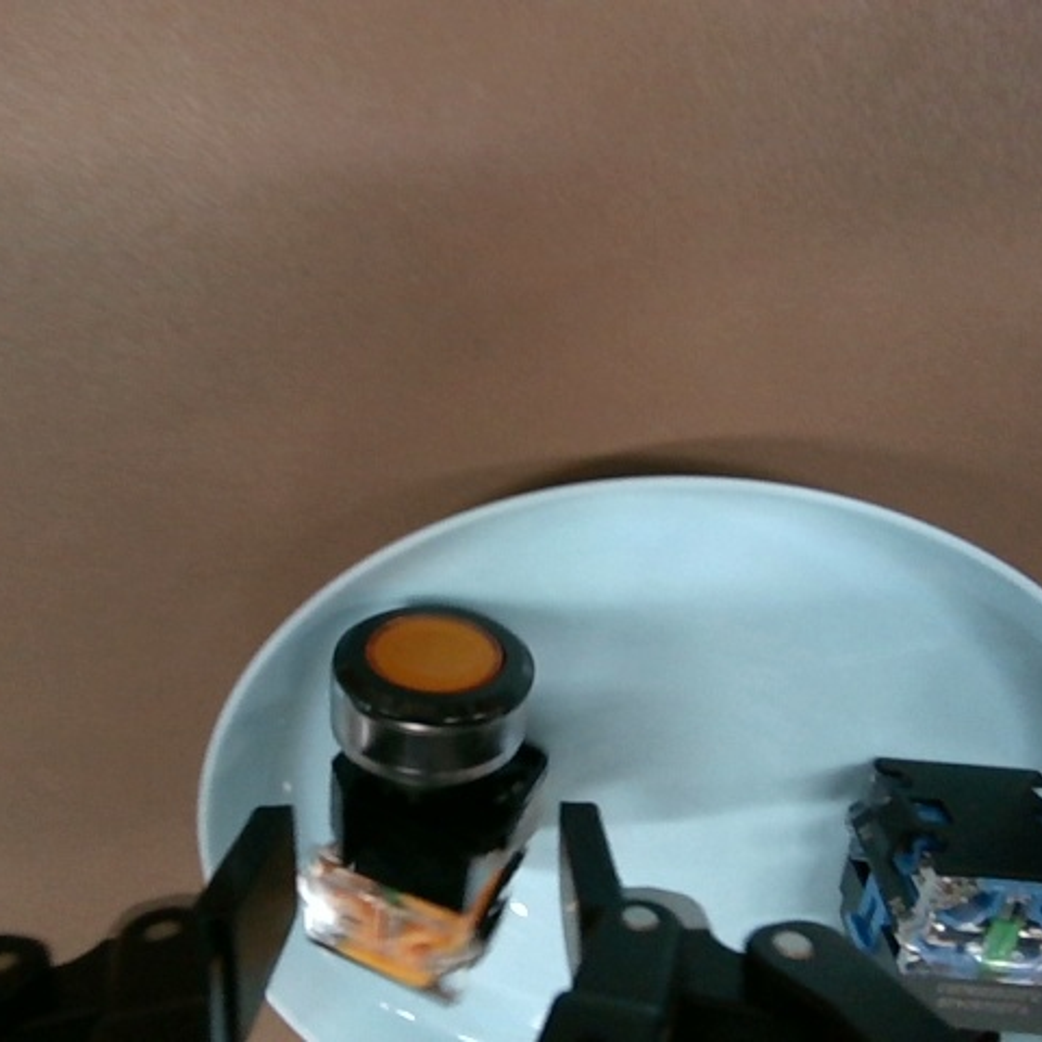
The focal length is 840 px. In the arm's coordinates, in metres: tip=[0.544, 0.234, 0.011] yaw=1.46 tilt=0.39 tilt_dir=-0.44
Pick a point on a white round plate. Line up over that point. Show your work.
White round plate: pixel (743, 641)
Going straight down, the gripper lands at: (429, 848)
Gap right in the picture ~ 0.057 m
Gap up in the picture ~ 0.043 m
Picture right, in the arm's axes = (cos(yaw), sin(yaw)) = (cos(1.46), sin(1.46)) = (0.111, 0.994)
Picture up, in the arm's axes = (-sin(yaw), cos(yaw)) = (-0.994, 0.111)
Move = gap right * picture right + gap up * picture up = 0.057 * (0.111, 0.994) + 0.043 * (-0.994, 0.111) = (-0.036, 0.061) m
Target = tip + move = (0.544, 0.234) + (-0.036, 0.061) = (0.508, 0.295) m
Length of the move = sqrt((-0.036)**2 + 0.061**2) = 0.071 m
Lined up to begin with (within 0.02 m)? 0.071 >= 0.02, so no
